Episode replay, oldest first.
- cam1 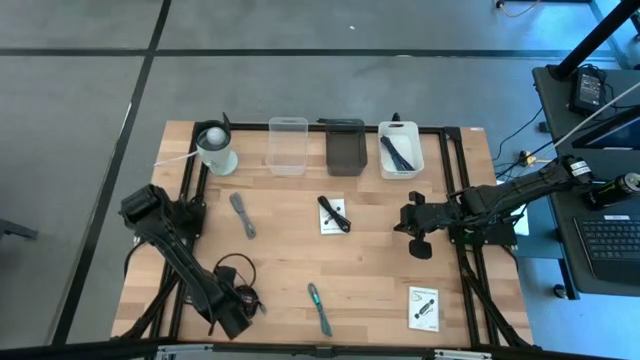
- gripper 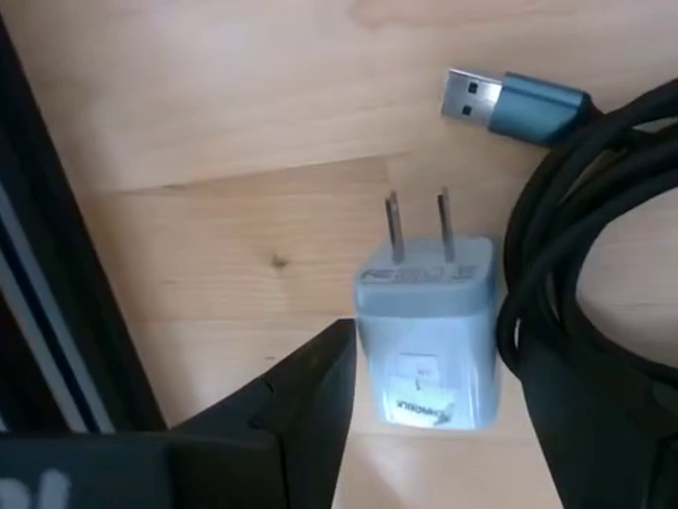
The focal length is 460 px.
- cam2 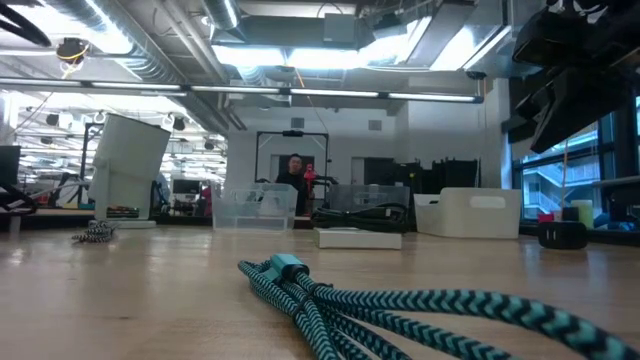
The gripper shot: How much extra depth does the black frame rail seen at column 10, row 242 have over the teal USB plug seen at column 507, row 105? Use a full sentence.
The distance from the camera to the black frame rail seen at column 10, row 242 minus the distance to the teal USB plug seen at column 507, row 105 comes out to 0.052 m.
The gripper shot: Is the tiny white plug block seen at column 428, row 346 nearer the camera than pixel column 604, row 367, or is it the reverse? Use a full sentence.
In the comparison between the tiny white plug block seen at column 428, row 346 and pixel column 604, row 367, the closer to the camera is pixel column 604, row 367.
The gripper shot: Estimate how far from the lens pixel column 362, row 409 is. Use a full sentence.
The depth of pixel column 362, row 409 is 0.155 m.
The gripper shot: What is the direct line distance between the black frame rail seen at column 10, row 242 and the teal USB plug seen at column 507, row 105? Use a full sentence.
A string stretched from the black frame rail seen at column 10, row 242 to the teal USB plug seen at column 507, row 105 would measure 0.152 m.
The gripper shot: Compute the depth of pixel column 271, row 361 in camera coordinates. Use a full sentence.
Pixel column 271, row 361 sits 0.161 m from the camera.
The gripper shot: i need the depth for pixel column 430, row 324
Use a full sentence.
Pixel column 430, row 324 has a depth from the camera of 0.095 m.
